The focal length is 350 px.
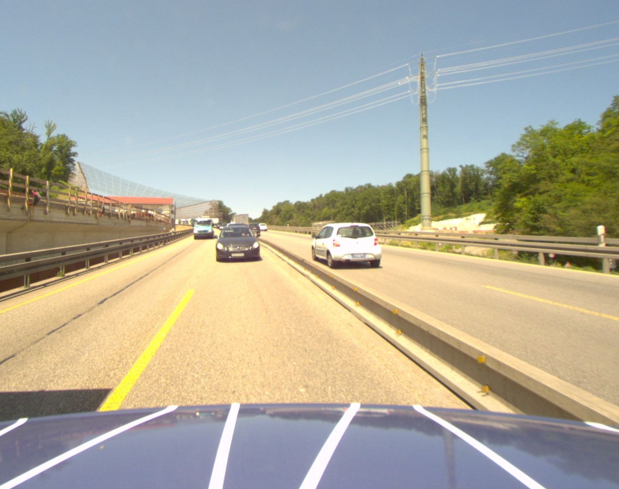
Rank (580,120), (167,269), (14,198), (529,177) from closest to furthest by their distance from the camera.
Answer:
(167,269), (14,198), (580,120), (529,177)

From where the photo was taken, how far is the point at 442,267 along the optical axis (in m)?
13.0

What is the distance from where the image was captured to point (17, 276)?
7.37 m

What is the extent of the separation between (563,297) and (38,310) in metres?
10.7

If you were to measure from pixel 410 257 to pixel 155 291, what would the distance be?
1133cm

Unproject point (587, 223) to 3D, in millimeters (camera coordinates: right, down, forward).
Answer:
(30793, -2624, 48958)

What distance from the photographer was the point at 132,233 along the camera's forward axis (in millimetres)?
38665

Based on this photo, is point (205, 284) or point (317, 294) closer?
point (317, 294)

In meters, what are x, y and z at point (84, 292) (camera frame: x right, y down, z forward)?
(-5.87, 1.29, 8.22)

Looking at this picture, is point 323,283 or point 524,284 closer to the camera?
point 323,283

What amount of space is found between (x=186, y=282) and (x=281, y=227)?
5423 centimetres

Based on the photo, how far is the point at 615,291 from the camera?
8968 millimetres

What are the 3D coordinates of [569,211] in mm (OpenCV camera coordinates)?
(32203, -4436, 54159)

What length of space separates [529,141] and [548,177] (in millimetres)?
6541

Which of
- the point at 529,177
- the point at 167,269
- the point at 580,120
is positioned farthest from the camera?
the point at 529,177

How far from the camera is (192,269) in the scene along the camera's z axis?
12.7m

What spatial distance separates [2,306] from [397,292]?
8927 mm

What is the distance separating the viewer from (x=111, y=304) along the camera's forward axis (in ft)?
23.1

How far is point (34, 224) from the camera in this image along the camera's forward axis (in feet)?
50.8

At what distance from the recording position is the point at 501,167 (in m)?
81.2

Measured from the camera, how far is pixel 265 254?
18.4 metres

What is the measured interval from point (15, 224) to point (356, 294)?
16.5 m
